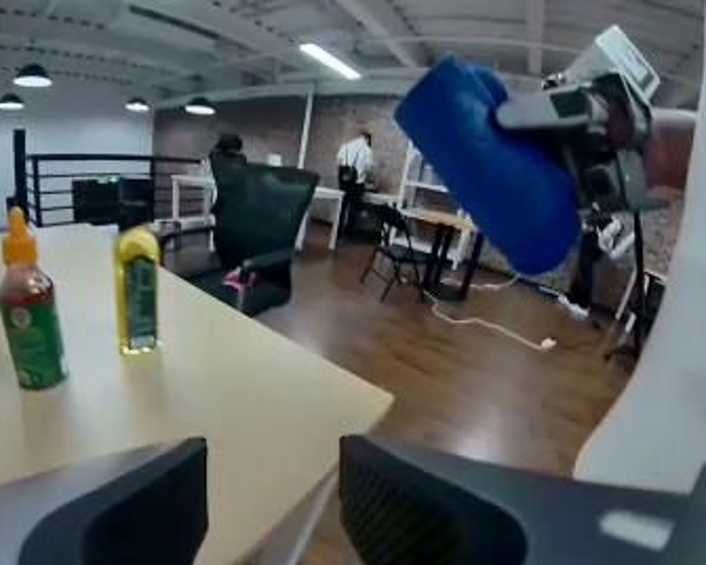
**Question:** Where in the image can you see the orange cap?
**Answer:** (20, 245)

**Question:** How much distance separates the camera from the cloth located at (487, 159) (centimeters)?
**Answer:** 21.5 cm.

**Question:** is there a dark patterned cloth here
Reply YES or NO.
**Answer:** NO.

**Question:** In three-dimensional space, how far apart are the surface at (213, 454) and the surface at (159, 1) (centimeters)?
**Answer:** 417.2 cm.

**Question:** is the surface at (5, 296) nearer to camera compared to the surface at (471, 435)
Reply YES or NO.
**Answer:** YES.

